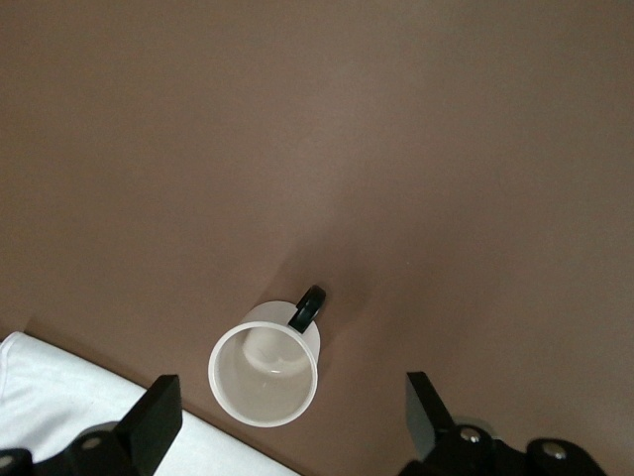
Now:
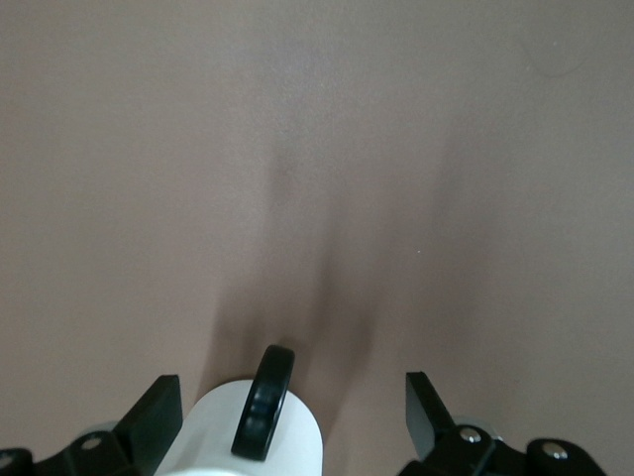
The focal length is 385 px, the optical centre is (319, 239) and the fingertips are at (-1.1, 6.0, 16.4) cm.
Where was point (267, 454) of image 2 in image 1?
[302, 334]
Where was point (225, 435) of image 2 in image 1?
[284, 318]
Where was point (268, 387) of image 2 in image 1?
[313, 301]
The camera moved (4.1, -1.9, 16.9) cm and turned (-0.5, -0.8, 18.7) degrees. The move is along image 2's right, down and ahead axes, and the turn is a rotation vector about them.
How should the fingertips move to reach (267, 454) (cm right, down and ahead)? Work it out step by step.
Match in image 1: (302, 334)
Lens distortion: small
With the camera's turn undone = (302, 334) rotated by (0.5, 0.8, -18.7) degrees = (338, 330)
Disparity in y = 330 − 454 = -124 px
Pixels from centre = 330 − 239 = 91 px
Depth = (focal length × move down − pixels from centre × move ahead) / disparity = (385 × (-1.9) − 91 × 16.9) / (-124) = (-731.5 − 1537.9) / (-124) = -2269.4 / (-124) = 18.3 cm
Right of the camera = (x − centre x) × depth / focal length = (267 − 319) × 18.3 / 385 = -2.5 cm
Down from the camera = (y − centre y) × depth / focal length = (454 − 239) × 18.3 / 385 = 10.2 cm
Offset = (right, down, depth) − fingertips = (-2.5, 10.2, 18.3) − (-1.1, 6.0, 16.4) = (-1.4, 4.2, 1.9) cm
Is that point where the fingertips would close? no
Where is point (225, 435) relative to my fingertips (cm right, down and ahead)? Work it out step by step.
Match in image 1: (284, 318)
Lens distortion: small
With the camera's turn undone = (284, 318) rotated by (0.5, 0.8, -18.7) degrees = (316, 321)
Disparity in y = 321 − 435 = -114 px
Pixels from centre = 321 − 239 = 82 px
Depth = (focal length × move down − pixels from centre × move ahead) / disparity = (385 × (-1.9) − 82 × 16.9) / (-114) = (-731.5 − 1385.8) / (-114) = -2117.3 / (-114) = 18.6 cm
Right of the camera = (x − centre x) × depth / focal length = (225 − 319) × 18.6 / 385 = -4.5 cm
Down from the camera = (y − centre y) × depth / focal length = (435 − 239) × 18.6 / 385 = 9.5 cm
Offset = (right, down, depth) − fingertips = (-4.5, 9.5, 18.6) − (-1.1, 6.0, 16.4) = (-3.4, 3.5, 2.2) cm
Is that point where the fingertips would close? no
